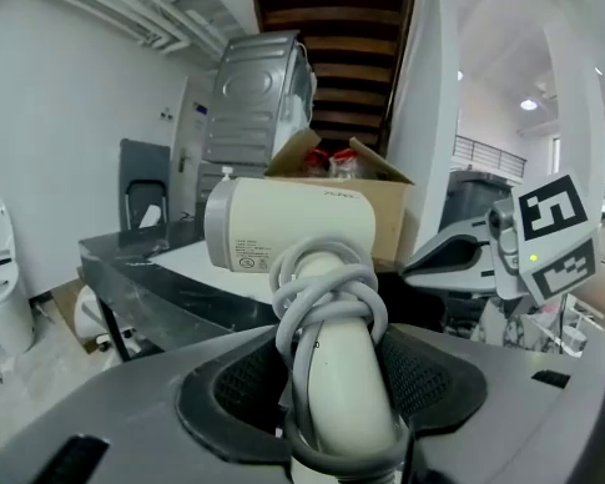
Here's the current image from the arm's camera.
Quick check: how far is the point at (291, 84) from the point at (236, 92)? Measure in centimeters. 31.9
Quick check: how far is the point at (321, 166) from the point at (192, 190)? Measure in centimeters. 232.2
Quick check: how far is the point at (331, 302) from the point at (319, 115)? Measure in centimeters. 246.5
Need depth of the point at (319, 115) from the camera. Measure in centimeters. 199.4
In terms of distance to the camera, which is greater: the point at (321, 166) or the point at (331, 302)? point at (321, 166)
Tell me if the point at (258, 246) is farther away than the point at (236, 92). no
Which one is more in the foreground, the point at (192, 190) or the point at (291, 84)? point at (291, 84)
